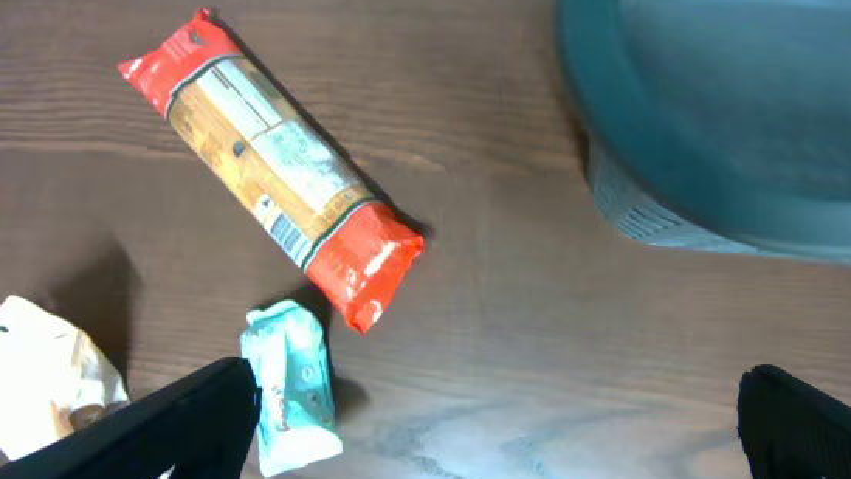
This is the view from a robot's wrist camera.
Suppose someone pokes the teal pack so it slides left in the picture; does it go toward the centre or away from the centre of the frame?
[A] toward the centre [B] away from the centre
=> B
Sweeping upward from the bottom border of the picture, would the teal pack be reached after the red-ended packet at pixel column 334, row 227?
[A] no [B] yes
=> A
